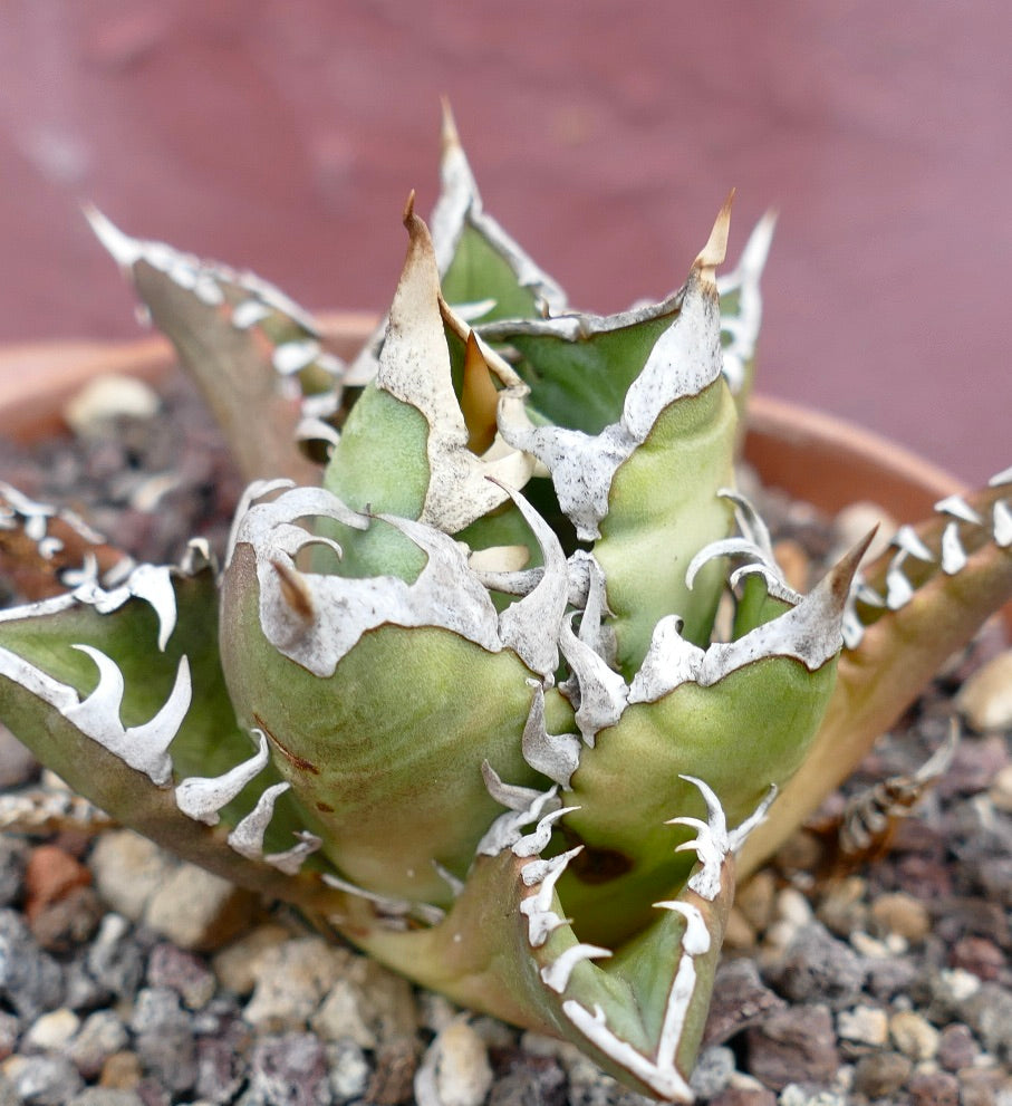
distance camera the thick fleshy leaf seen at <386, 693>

About 12.6 centimetres.

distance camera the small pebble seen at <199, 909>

About 16.3 centimetres.

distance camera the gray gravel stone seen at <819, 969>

About 16.2 centimetres.

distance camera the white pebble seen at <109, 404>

About 22.6 centimetres.

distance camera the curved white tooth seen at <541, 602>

About 13.1 centimetres.

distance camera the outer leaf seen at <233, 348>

About 17.2 centimetres.

